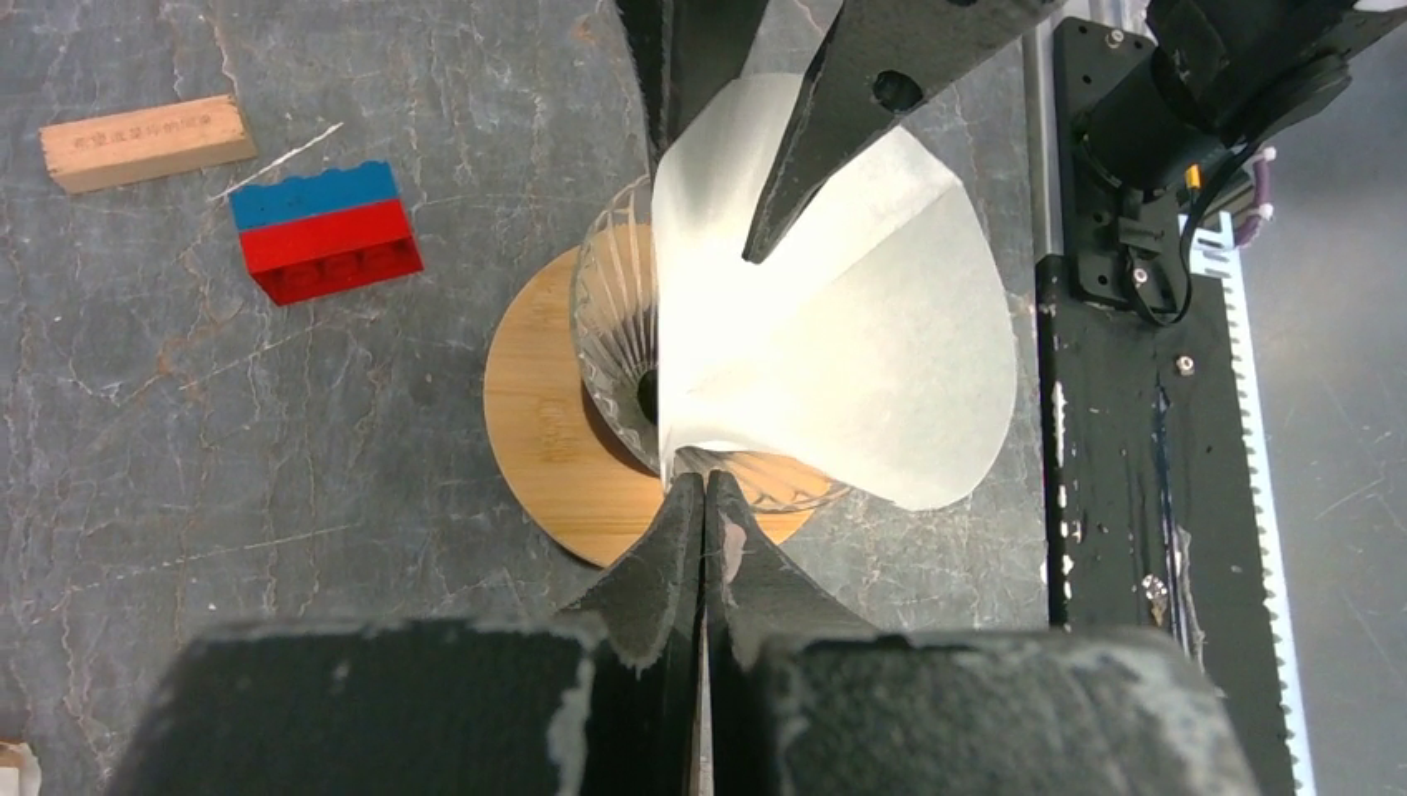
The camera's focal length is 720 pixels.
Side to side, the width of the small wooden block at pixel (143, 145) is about 3 centimetres.
